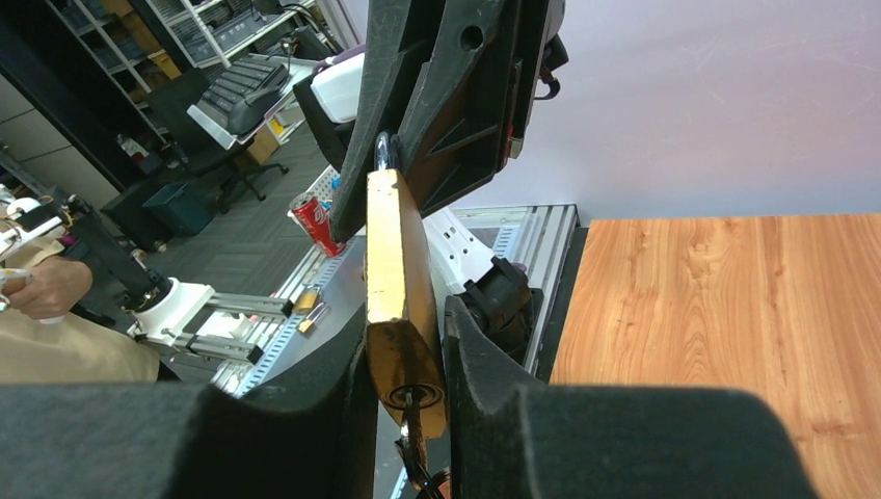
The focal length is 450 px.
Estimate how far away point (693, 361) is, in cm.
53.3
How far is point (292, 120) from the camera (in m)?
4.354
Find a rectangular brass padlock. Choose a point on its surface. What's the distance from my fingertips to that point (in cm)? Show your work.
Where the fingertips would meet: at (418, 305), depth ≈ 14.9 cm
Rectangular brass padlock: at (405, 363), depth ≈ 9.9 cm
Ahead = object depth - fingertip depth = 9.9 - 14.9 = -5.0 cm
Right of the fingertips ≈ -0.1 cm
Down from the fingertips ≈ 0.6 cm
Total distance = √(ahead² + right² + down²) = √((-5.0)² + (-0.1)² + 0.6²) = 5.0 cm
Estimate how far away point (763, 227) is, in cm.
63.7
